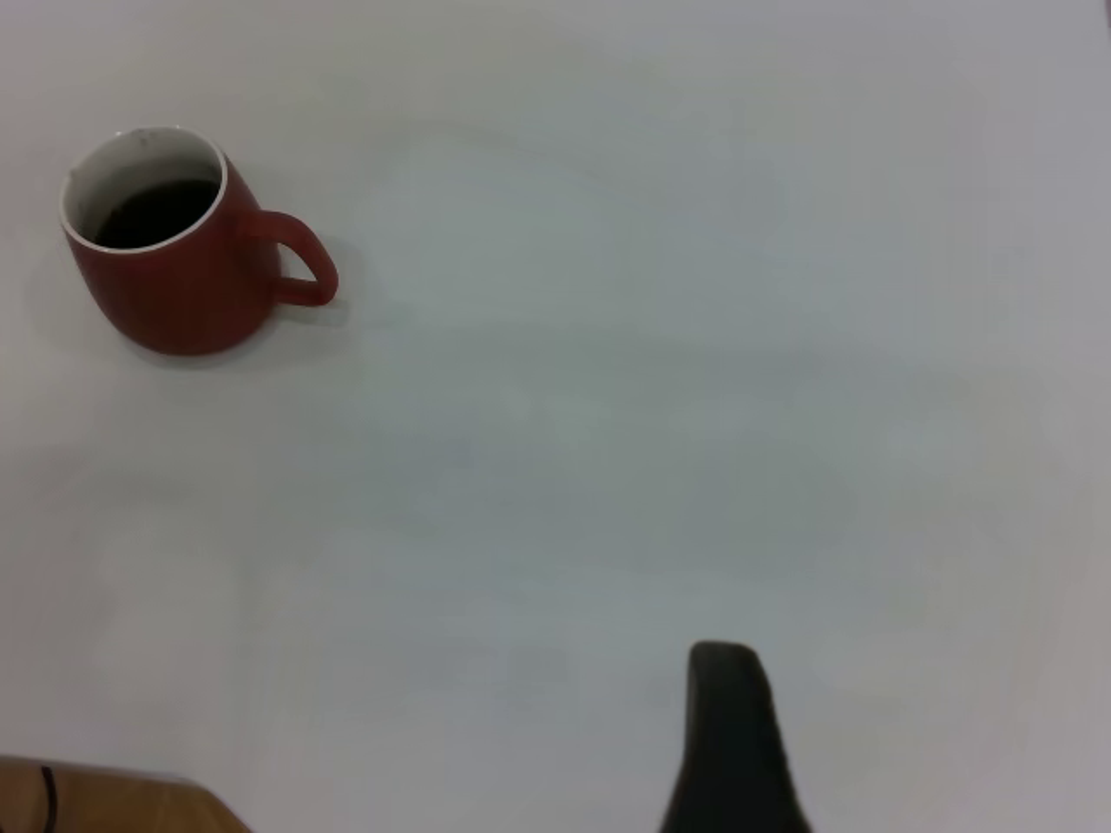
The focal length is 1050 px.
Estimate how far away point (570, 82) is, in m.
0.66
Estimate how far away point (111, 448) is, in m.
0.54
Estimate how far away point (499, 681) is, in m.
0.48
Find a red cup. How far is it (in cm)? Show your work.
Position in the image: (191, 294)
Edge pixels: (144, 128), (240, 340)
Apparent size = sqrt((240 - 144)^2 + (340 - 128)^2) = 233 px
Physical size: about 11.4 cm
Depth = focal length * physical size / apparent size = 1050 * 11.4 / 233 = 51.4 cm
